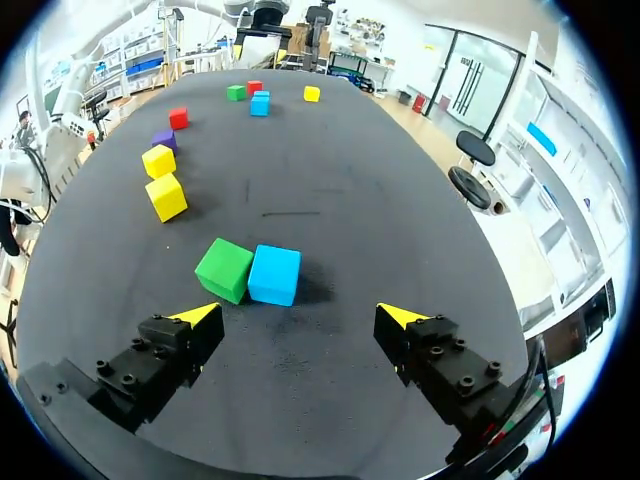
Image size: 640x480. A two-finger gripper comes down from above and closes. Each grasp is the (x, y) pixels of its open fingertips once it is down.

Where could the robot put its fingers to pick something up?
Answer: [[245, 327], [258, 244]]

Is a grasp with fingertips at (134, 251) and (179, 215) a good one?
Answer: No

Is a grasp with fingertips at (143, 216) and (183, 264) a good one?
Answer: No

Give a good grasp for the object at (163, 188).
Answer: [[142, 206], [200, 202]]

